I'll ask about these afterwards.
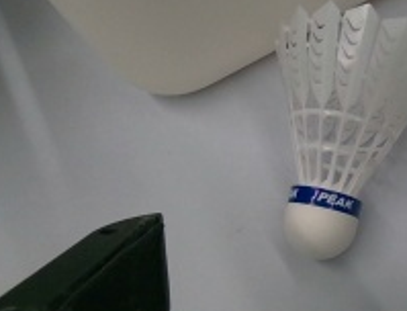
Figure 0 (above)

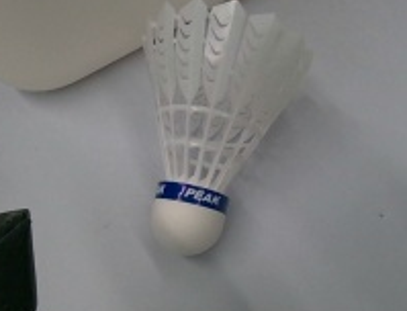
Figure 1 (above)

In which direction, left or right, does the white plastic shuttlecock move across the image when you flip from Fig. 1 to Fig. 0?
right
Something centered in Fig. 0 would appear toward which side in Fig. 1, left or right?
left
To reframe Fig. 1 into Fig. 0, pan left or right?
left
